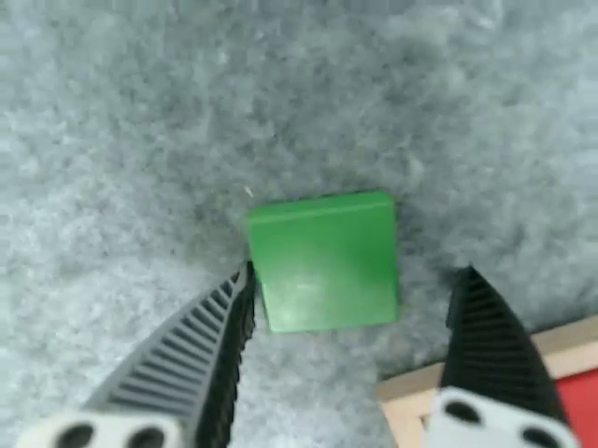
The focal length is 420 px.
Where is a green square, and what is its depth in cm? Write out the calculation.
Pixel: (322, 252)
Edge pixels: (257, 270), (395, 255)
Size in pixels = sqrt((395 - 257)^2 + (270 - 255)^2) = 139 px
Physical size ≈ 3.5 cm
Distance = focal length * physical size / size in pixels = 420 * 3.5 / 139 = 10.6 cm
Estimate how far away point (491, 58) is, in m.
0.09
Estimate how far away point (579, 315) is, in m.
0.12
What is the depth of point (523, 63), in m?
0.09
